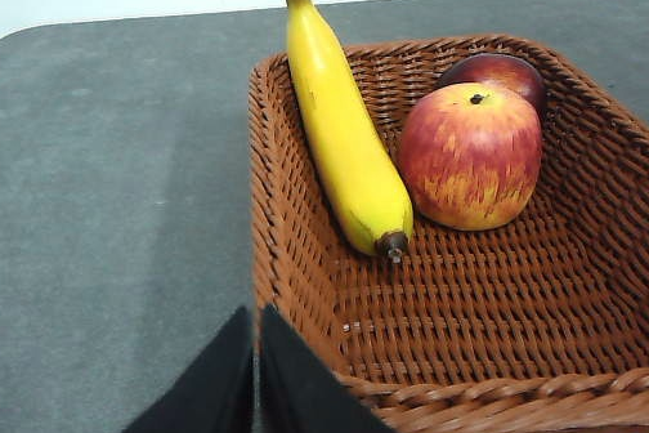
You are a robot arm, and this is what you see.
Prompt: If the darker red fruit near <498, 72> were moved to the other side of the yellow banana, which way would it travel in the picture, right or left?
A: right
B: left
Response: B

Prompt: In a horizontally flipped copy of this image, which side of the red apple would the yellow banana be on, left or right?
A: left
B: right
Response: B

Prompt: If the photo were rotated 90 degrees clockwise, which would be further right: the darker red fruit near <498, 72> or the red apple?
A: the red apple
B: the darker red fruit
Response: B

